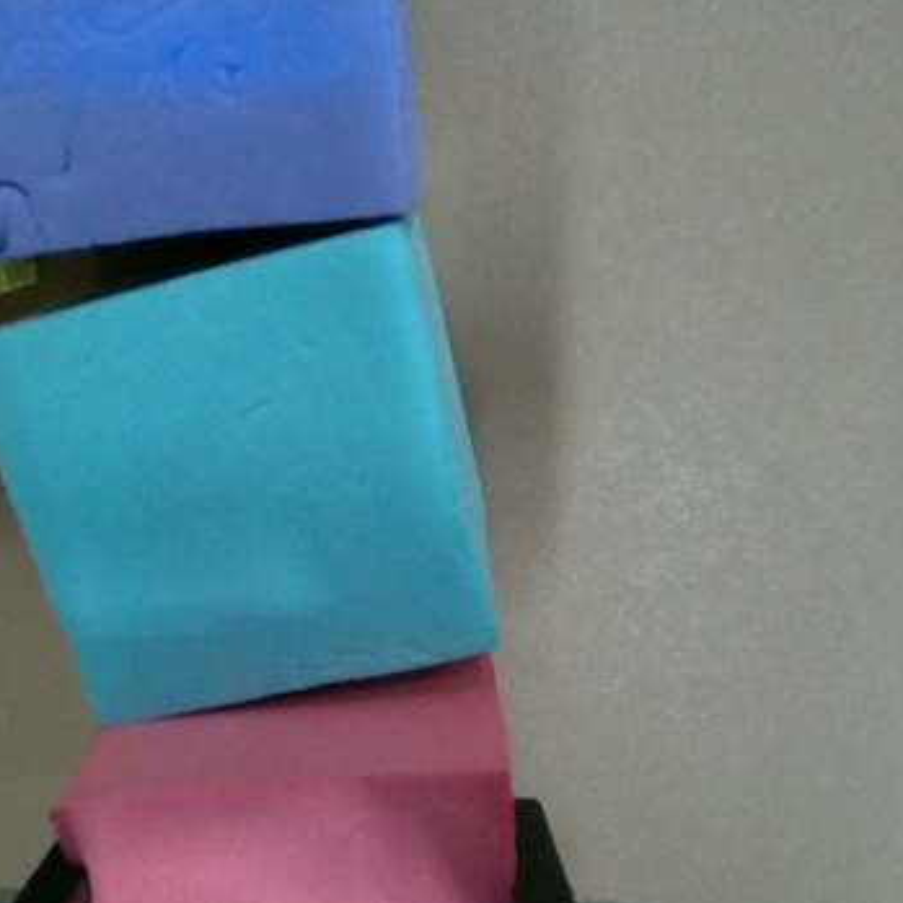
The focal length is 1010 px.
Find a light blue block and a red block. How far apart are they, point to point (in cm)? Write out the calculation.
Light blue block: at (234, 454), depth ≈ 13.0 cm
Red block: at (298, 860), depth ≈ 12.6 cm
Difference across the image ≈ 5.2 cm
Depth difference = 13.0 - 12.6 = 0.4 cm
Total distance = sqrt(difference across the image^2 + depth difference^2) = sqrt(5.2^2 + 0.4^2) = 5.2 cm
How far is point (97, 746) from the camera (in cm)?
14.0
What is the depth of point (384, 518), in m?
0.133
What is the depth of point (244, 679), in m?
0.142
